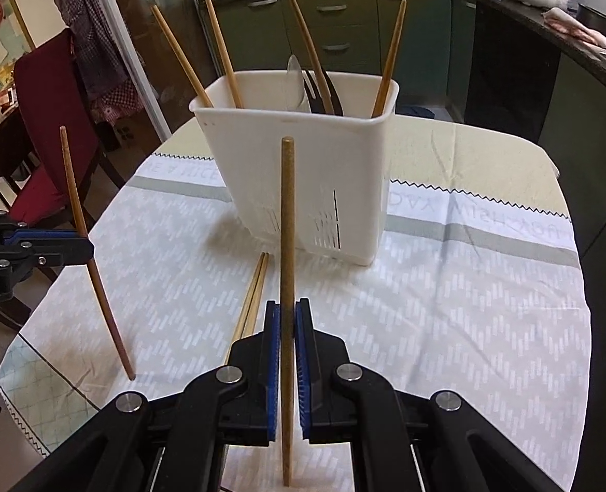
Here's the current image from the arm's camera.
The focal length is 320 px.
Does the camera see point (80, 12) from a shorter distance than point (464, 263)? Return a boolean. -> false
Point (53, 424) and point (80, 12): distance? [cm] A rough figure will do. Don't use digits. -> one hundred twenty-seven centimetres
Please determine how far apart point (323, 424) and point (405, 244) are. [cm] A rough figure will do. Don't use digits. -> twenty-five centimetres
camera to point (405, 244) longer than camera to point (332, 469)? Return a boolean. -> true
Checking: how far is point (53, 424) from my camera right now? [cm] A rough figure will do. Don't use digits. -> twenty-two centimetres
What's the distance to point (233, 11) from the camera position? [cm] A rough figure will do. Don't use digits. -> one hundred twenty-six centimetres
